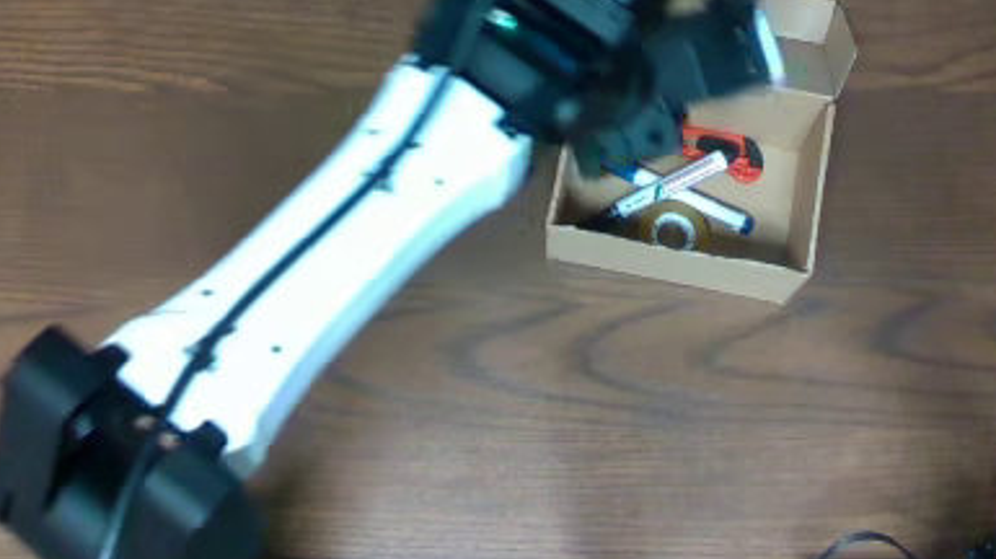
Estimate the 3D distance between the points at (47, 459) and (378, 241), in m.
0.140
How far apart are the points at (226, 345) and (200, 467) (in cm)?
4.5
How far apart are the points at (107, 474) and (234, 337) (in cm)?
8.4
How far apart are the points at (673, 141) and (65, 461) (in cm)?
35.4
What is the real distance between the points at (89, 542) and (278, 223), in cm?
13.8
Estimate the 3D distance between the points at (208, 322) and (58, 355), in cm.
5.1
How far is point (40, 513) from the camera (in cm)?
43.9
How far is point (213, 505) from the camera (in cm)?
39.7
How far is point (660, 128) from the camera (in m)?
0.668
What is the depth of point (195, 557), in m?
0.414
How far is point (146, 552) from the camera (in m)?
0.411
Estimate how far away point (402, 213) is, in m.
0.463
